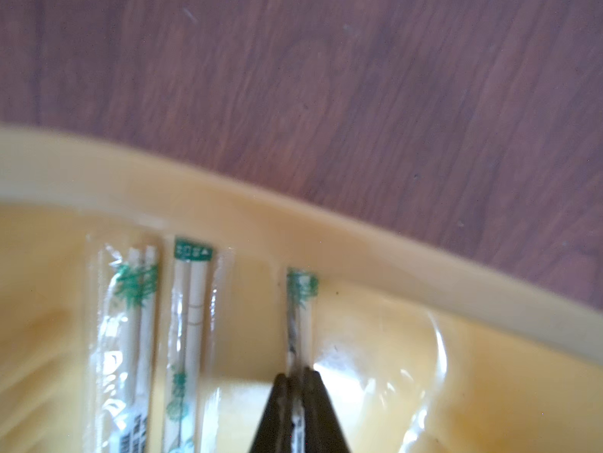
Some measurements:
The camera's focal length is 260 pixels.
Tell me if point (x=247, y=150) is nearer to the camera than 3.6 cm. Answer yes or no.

no

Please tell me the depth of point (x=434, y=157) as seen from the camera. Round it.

Point (x=434, y=157) sits about 9 cm away.

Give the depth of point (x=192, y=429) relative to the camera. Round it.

Its depth is about 10 cm.

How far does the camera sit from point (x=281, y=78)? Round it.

8 cm or so.

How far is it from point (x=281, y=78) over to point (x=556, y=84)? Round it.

Estimated: 10 cm.

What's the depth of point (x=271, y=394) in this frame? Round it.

Point (x=271, y=394) sits about 8 cm away.

